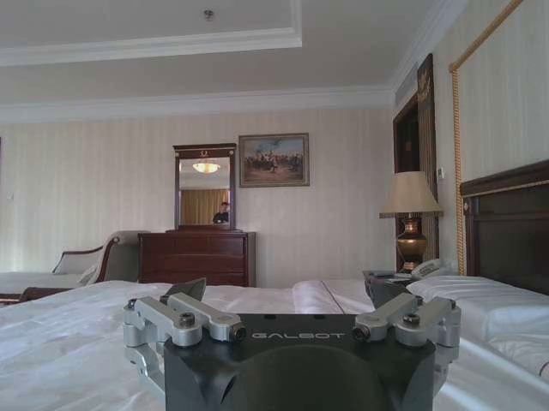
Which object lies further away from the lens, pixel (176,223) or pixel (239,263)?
Pixel (176,223)
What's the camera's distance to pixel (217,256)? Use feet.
11.1 feet
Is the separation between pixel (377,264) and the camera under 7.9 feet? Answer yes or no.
No
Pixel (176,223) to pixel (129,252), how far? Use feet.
2.0 feet
